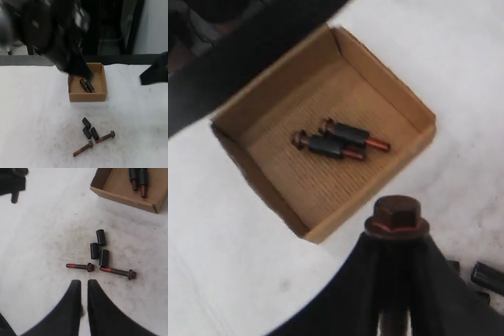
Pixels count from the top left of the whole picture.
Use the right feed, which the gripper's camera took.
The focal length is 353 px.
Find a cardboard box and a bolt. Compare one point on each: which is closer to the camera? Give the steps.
Cardboard box: pixel (302, 188), depth ≈ 35.0 cm
Bolt: pixel (396, 217), depth ≈ 10.1 cm
Comparison: 10.1 < 35.0
Closer: bolt
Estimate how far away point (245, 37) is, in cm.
41.7
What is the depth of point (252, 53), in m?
0.409
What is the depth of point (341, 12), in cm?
41.6
